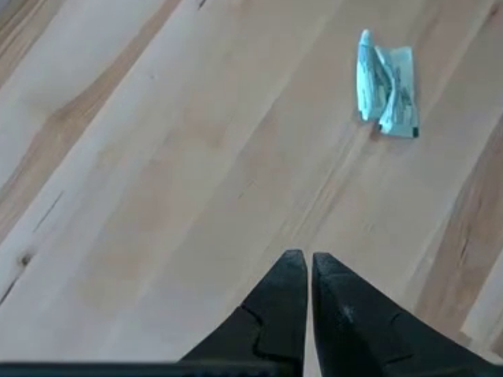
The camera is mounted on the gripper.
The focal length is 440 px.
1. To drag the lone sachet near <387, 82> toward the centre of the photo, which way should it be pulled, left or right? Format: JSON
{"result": "left"}
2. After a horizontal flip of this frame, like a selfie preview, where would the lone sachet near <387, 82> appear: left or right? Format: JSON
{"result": "left"}
